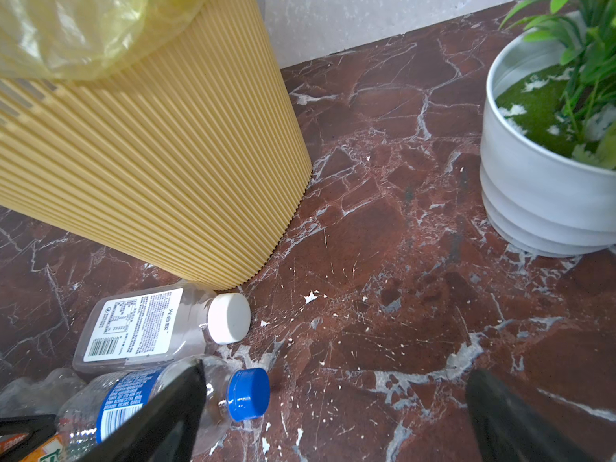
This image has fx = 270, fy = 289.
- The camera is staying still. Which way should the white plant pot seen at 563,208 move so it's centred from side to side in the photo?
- left
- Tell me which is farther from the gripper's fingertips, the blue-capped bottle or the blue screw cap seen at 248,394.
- the blue-capped bottle
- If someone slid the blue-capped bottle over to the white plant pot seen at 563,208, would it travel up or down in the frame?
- up
